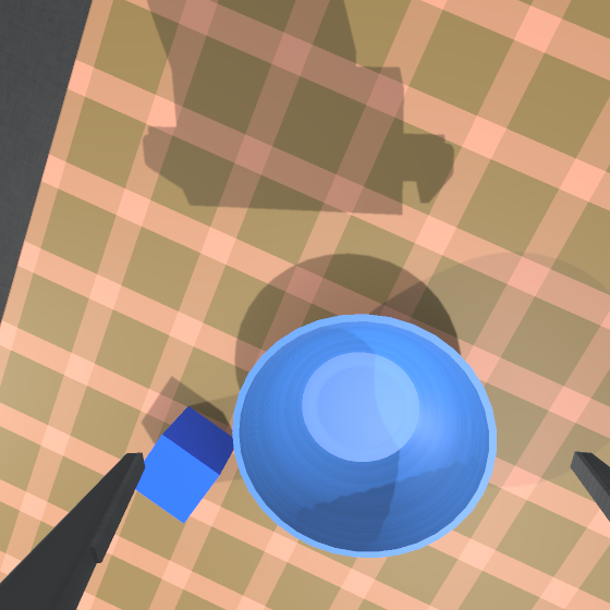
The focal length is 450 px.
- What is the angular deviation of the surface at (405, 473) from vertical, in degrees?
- 44°
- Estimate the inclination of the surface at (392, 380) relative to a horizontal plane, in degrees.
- 1°
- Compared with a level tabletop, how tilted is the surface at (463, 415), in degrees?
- 60°
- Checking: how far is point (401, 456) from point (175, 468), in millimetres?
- 110 millimeters
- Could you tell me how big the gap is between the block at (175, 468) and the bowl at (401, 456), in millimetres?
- 14 millimeters
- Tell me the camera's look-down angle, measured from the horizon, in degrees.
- 77°
